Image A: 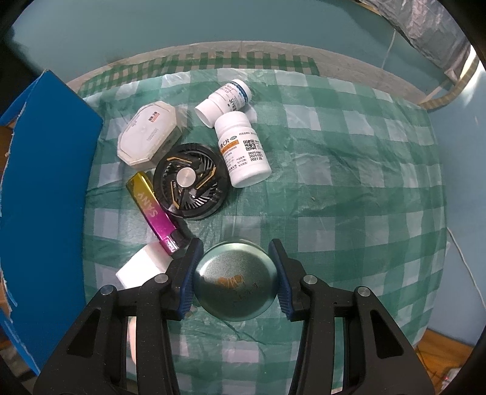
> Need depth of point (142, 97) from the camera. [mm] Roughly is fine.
About 180 mm
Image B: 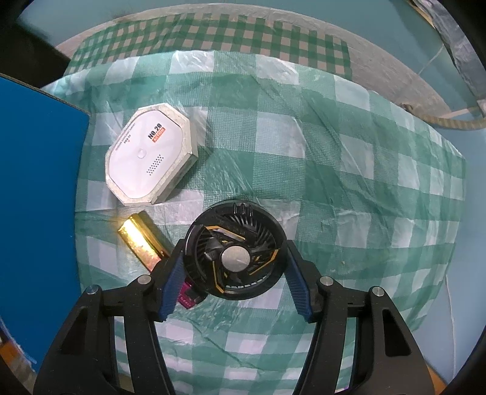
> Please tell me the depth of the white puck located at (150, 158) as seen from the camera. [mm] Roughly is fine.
About 103 mm
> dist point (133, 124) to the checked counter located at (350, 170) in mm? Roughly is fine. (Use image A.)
About 215 mm
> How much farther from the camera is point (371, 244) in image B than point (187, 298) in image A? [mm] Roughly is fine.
50 mm
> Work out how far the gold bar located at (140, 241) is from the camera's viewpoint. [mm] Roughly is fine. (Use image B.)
About 115 mm
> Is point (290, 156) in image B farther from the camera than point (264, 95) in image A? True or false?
False
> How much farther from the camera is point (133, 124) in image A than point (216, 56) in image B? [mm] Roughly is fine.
36 mm
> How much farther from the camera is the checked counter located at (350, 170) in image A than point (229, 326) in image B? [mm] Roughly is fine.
27 mm
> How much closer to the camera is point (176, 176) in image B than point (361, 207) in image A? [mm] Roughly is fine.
40 mm
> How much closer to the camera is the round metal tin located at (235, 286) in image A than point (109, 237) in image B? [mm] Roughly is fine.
45 mm
